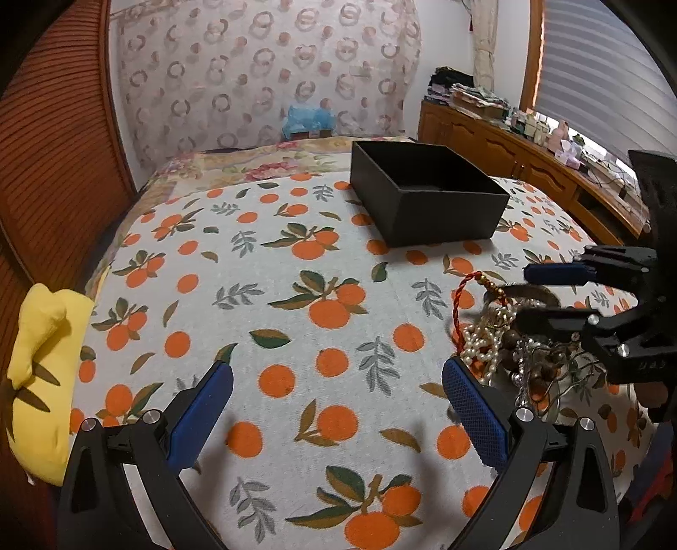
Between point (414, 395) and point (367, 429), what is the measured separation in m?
0.034

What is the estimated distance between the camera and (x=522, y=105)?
118.6cm

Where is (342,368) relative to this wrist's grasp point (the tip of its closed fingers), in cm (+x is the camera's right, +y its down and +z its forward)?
(0.2, 1.3, 1.9)

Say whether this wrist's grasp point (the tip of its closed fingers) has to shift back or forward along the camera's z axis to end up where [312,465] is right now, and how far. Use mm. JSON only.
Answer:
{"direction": "back", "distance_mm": 20}

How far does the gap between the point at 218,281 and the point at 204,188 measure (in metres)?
0.924

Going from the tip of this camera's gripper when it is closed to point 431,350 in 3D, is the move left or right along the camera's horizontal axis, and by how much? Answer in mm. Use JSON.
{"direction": "right", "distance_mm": 61}

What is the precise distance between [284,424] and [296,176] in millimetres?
279

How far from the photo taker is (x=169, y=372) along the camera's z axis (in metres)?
0.137

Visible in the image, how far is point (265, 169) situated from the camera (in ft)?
3.311

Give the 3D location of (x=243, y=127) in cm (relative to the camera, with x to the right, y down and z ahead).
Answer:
(-71.9, -120.9, 160.8)

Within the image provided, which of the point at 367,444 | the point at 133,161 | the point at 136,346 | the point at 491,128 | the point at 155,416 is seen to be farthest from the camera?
the point at 133,161

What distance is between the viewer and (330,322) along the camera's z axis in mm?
171

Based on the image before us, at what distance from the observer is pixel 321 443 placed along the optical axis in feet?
0.391

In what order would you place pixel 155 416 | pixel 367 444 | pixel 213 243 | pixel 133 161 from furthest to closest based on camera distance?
pixel 133 161 → pixel 213 243 → pixel 367 444 → pixel 155 416

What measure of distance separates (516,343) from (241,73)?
2097 millimetres

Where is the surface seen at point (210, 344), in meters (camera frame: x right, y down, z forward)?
(-0.084, 0.037, 0.154)

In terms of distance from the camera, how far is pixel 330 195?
0.281 m

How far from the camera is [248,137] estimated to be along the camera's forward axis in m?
1.676

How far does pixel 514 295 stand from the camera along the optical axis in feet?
0.526

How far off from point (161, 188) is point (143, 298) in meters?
0.974

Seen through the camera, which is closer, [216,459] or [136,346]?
[216,459]

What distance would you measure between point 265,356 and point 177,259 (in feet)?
0.443

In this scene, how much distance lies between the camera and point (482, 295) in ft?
0.627

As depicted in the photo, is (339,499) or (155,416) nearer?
(155,416)

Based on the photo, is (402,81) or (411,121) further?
(411,121)

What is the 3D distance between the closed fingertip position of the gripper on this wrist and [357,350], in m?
0.030

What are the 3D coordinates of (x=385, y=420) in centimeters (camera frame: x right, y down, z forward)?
(2.6, 7.3, 12.9)
